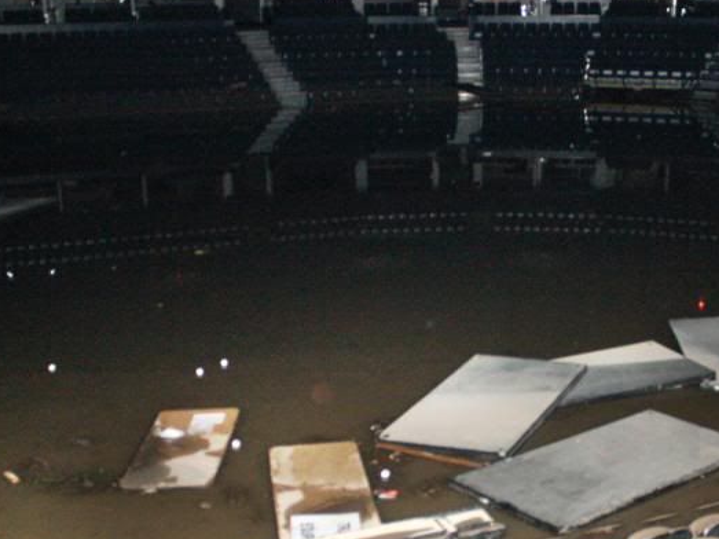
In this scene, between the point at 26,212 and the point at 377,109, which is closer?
the point at 26,212

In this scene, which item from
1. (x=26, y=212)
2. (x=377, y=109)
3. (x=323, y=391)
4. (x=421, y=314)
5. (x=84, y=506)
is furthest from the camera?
(x=377, y=109)

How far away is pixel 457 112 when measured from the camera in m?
29.8

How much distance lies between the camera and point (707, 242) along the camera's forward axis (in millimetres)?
16136

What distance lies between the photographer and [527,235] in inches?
659

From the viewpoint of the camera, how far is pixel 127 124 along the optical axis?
2816 cm

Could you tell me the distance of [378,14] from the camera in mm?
34989

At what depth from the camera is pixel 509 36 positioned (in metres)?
33.8

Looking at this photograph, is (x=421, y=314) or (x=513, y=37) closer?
(x=421, y=314)

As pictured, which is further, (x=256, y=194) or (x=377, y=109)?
(x=377, y=109)

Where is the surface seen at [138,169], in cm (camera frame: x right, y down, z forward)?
(-386, -174, 2216)

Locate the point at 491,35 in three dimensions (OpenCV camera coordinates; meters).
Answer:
(3.64, -6.43, 33.95)

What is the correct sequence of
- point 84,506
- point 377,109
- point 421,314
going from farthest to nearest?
1. point 377,109
2. point 421,314
3. point 84,506

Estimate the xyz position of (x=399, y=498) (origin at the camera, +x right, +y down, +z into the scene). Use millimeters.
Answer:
(288, 1668, 8890)

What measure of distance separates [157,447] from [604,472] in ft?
11.3

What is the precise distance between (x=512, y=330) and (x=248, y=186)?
8842mm

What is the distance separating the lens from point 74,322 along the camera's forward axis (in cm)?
1318

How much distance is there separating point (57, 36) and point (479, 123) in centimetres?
1094

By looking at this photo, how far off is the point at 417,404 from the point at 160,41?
75.9ft

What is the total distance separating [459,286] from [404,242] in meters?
2.32

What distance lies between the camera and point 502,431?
9746 millimetres

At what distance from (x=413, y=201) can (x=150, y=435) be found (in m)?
9.73

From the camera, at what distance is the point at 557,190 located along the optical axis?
19743 mm
